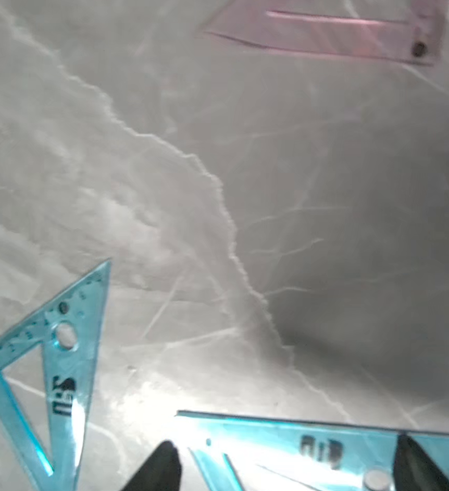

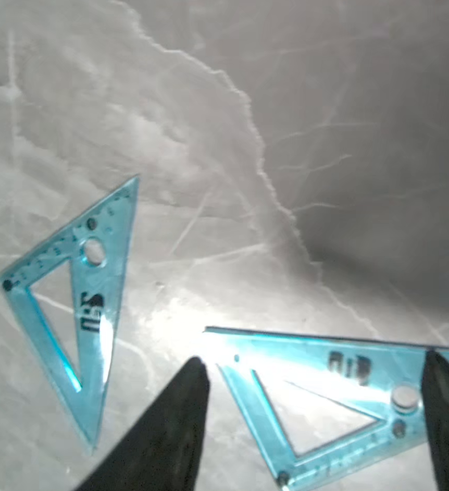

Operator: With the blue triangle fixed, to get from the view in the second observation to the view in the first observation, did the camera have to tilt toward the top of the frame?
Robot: yes
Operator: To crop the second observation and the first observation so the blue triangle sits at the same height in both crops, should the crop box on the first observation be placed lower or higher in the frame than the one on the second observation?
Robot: lower
